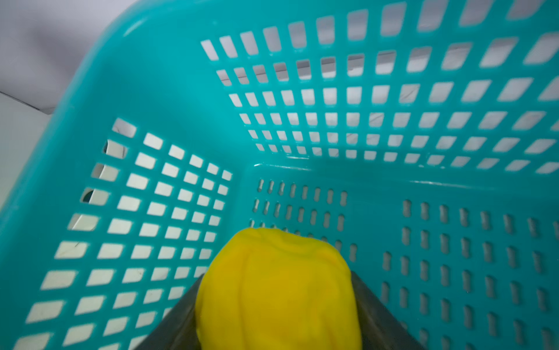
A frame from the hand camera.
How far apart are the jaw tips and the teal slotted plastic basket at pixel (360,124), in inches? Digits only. 3.4
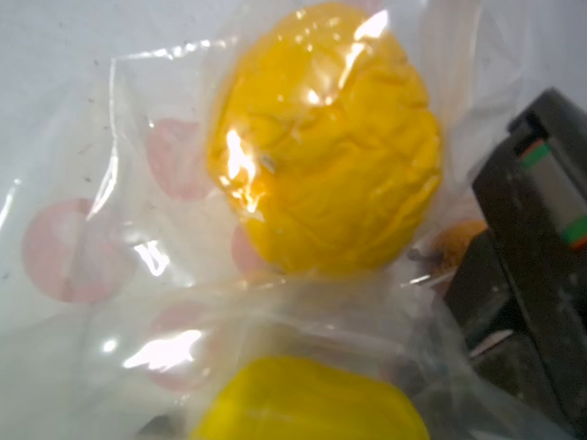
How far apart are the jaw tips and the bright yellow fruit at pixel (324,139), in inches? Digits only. 3.1
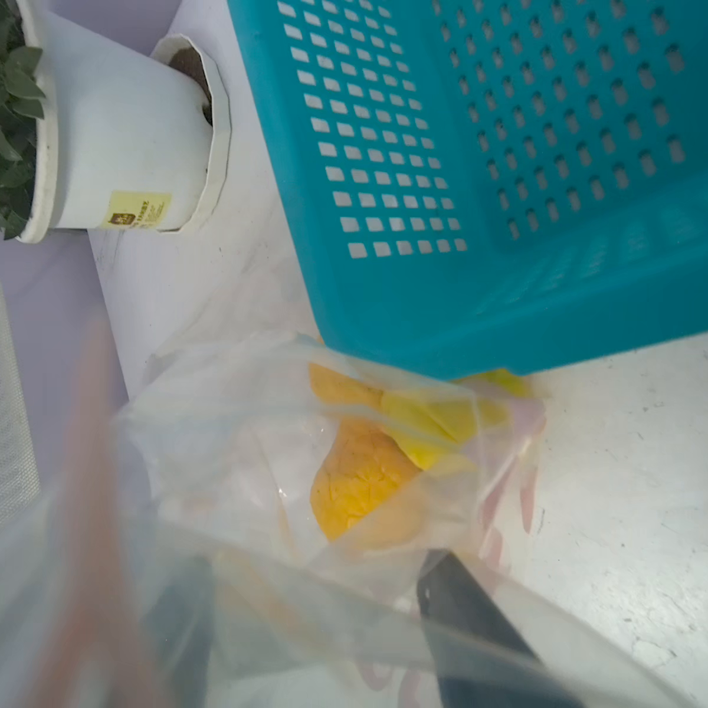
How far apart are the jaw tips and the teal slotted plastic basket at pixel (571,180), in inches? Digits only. 7.3
